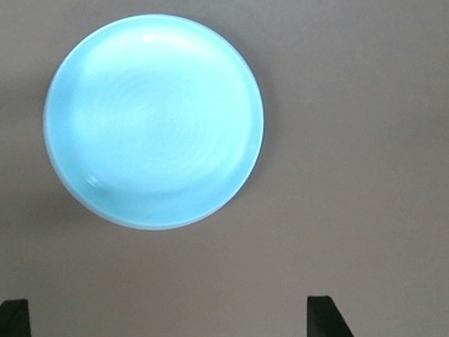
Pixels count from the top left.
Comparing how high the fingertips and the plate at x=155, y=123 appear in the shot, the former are lower.
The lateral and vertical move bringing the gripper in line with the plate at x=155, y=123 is 25 mm to the left and 41 mm up.
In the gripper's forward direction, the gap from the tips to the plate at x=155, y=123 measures 259 mm.
